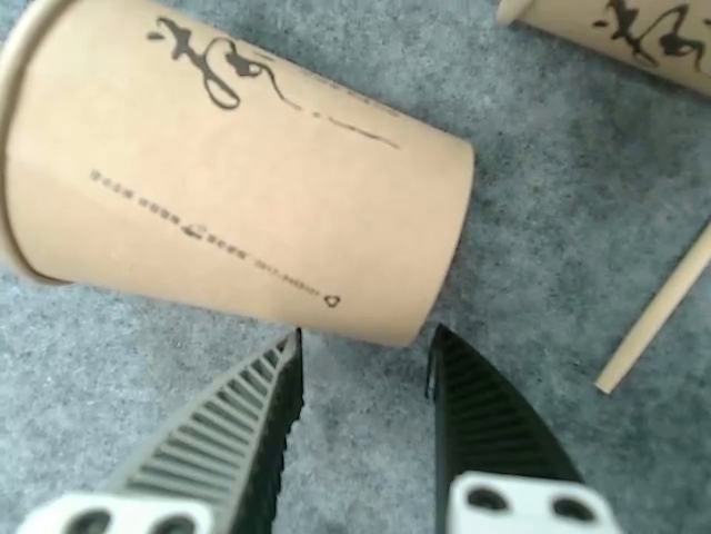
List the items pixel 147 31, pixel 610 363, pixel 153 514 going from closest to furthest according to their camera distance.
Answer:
pixel 153 514
pixel 147 31
pixel 610 363

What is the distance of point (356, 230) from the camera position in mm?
97

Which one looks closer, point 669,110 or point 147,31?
point 147,31

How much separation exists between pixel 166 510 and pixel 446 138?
0.285 ft

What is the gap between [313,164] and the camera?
0.096 metres

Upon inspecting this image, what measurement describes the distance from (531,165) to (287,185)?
8.7 centimetres

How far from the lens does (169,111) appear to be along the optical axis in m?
0.091

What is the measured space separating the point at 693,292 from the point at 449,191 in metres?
0.094

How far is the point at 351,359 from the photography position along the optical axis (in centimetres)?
15.4

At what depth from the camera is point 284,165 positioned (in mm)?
95

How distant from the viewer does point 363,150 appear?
0.324 ft

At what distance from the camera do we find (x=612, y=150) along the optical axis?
14.9 centimetres

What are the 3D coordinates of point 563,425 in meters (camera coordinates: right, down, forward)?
(0.062, 0.047, 0.149)

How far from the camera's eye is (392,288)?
10.0 centimetres

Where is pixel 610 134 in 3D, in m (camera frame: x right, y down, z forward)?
(0.076, -0.039, 0.149)

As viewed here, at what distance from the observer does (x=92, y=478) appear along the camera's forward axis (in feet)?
0.523

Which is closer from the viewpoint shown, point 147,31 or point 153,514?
point 153,514

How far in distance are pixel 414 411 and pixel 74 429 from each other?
0.355ft

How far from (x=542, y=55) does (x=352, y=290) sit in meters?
0.102

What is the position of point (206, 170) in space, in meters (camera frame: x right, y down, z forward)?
(-0.027, -0.018, 0.092)

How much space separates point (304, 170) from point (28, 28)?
0.053 metres

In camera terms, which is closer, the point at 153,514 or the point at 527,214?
the point at 153,514

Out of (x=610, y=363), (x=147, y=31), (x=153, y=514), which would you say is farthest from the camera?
(x=610, y=363)
